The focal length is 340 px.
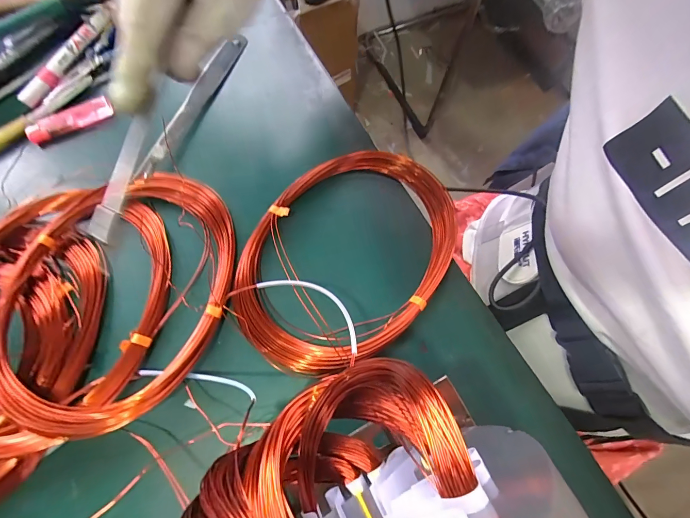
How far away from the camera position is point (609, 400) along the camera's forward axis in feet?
0.94

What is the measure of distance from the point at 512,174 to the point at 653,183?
618mm

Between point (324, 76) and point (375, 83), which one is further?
point (375, 83)

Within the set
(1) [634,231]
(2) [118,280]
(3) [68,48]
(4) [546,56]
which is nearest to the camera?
(1) [634,231]

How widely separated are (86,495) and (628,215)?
39.8 centimetres

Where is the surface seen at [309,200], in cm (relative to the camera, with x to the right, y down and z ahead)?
(-3.3, -5.4, 31.0)

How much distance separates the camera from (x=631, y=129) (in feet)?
0.65

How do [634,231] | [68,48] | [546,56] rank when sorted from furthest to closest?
[546,56] > [68,48] > [634,231]

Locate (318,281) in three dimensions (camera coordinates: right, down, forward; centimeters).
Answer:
(-2.3, 2.1, 30.2)

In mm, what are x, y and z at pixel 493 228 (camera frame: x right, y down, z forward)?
(179, -36, 407)

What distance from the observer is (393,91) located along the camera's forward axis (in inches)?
52.96

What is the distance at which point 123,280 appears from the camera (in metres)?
0.29

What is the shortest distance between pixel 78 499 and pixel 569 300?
40.2cm

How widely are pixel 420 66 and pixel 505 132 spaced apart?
460 millimetres

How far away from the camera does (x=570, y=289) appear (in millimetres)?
284

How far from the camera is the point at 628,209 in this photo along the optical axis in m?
0.21

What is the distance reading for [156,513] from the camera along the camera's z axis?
0.785ft

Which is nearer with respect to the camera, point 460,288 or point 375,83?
point 460,288

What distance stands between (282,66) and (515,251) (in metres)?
0.32

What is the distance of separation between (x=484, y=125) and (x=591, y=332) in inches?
54.08

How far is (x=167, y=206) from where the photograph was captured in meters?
0.31

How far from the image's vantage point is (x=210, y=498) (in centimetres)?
13.7

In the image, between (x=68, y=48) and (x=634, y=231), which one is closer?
(x=634, y=231)
